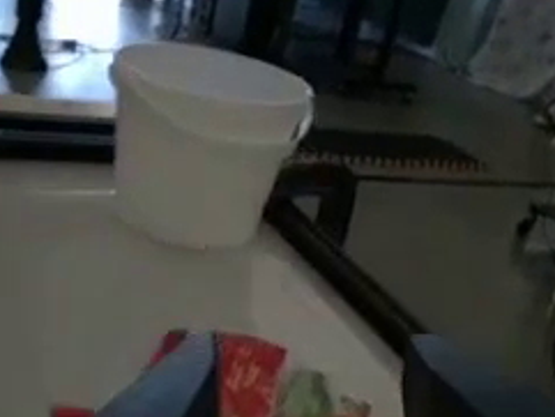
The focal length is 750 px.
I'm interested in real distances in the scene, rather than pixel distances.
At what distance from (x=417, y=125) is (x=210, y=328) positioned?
12.865 feet

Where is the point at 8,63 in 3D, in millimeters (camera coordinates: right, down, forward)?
(-1196, -642, 3295)

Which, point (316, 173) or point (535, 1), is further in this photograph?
point (535, 1)

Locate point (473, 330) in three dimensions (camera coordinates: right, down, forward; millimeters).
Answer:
(588, 369, 2265)

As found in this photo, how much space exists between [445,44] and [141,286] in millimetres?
5411

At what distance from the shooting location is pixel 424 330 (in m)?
0.468

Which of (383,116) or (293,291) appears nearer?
(293,291)

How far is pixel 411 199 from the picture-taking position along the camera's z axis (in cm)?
320.8

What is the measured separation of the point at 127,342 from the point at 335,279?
0.564 ft

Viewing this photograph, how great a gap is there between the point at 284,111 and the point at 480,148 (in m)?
3.729

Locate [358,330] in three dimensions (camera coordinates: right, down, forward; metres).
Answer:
(0.052, 0.079, 0.484)

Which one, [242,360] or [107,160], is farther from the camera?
[107,160]

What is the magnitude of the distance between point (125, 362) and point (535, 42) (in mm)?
5129

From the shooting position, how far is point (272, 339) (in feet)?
1.484

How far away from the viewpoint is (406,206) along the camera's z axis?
3141 mm

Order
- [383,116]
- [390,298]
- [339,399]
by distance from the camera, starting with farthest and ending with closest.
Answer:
[383,116]
[390,298]
[339,399]

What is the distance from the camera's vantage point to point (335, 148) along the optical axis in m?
3.500

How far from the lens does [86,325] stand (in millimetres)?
418

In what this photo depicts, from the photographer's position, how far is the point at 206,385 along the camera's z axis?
0.281ft

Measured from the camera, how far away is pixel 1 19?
3554mm

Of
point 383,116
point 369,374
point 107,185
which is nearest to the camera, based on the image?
point 369,374

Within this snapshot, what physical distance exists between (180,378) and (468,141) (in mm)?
4223

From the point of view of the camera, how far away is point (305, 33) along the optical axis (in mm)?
4930
